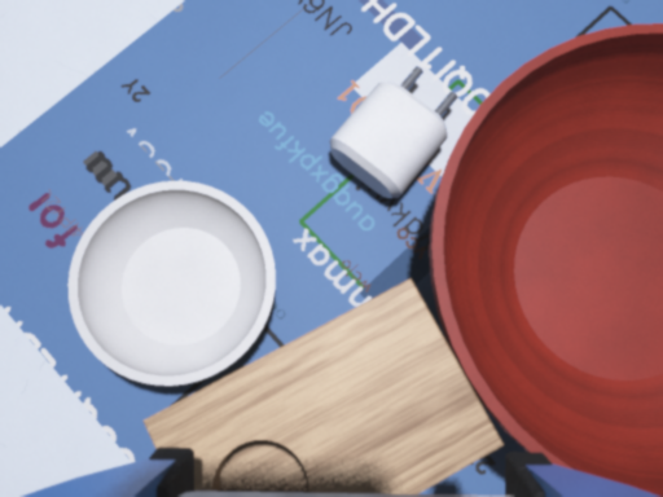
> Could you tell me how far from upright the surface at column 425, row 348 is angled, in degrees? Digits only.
90
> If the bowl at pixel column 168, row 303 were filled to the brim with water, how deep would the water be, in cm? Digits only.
1.6
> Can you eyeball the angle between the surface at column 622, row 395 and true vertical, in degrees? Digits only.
61
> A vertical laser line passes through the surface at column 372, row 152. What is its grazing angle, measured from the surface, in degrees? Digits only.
90
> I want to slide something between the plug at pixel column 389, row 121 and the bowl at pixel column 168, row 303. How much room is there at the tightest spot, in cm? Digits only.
4.5
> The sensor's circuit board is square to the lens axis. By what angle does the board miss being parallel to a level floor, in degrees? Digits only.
11
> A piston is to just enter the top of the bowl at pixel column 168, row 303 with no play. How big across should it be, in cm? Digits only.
7.5
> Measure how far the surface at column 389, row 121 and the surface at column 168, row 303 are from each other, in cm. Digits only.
11.9
